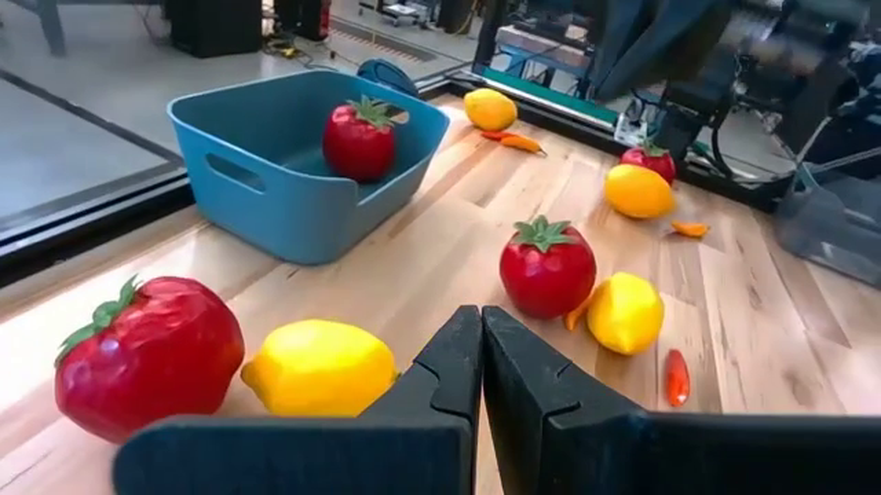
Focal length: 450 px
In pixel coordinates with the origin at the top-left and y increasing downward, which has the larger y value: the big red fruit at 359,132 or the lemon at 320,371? the lemon
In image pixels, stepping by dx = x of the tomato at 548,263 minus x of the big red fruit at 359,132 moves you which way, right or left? right
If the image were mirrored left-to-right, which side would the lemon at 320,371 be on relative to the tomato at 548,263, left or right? right
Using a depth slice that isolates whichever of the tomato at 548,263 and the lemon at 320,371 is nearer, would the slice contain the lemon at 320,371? yes
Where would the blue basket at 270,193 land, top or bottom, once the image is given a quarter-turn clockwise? top
